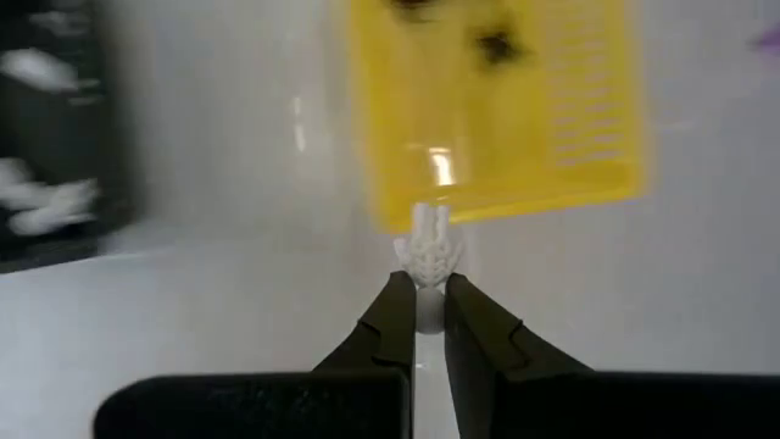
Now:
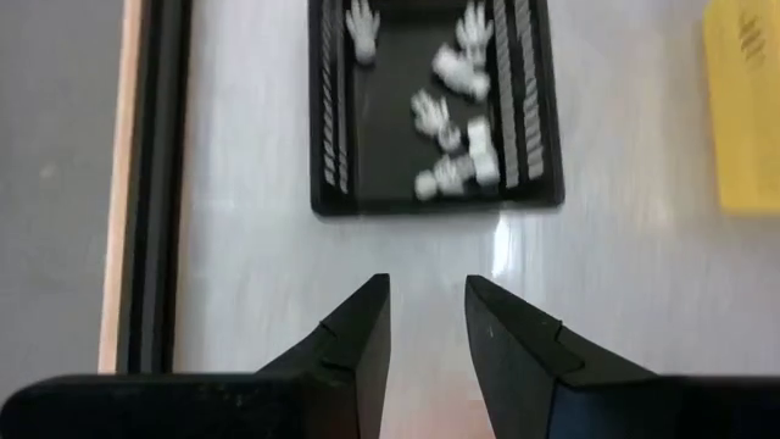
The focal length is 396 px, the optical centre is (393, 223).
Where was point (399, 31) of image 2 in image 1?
out of view
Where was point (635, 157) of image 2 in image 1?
[298, 149]
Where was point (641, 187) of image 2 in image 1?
[307, 181]
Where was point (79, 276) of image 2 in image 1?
out of view
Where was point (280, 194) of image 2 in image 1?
out of view
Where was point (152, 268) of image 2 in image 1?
out of view
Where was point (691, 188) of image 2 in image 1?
[364, 175]
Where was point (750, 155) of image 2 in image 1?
[378, 143]
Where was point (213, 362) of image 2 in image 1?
out of view
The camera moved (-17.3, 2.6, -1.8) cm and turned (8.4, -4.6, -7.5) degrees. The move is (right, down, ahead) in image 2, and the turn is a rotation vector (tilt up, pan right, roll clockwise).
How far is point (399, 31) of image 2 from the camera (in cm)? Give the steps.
Same point in image 1: out of view, so can't triangulate
Estimated depth ≈ 23.7 cm
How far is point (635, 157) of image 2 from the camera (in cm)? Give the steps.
Same point in image 1: (298, 149)
Lens distortion: small
With the camera's turn undone = (298, 149) rotated by (-8.4, 4.6, 7.5) degrees = (339, 199)
Disparity in x = 339 - 635 = -296 px
Pixels from centre = 339 - 393 = -54 px
Depth = (focal length * move right - pixels from centre * move ahead) / disparity = (396 * (-17.3) - (-54) * (-1.8)) / (-296) = (-6850.8 - 97.2) / (-296) = -6948 / (-296) = 23.5 cm
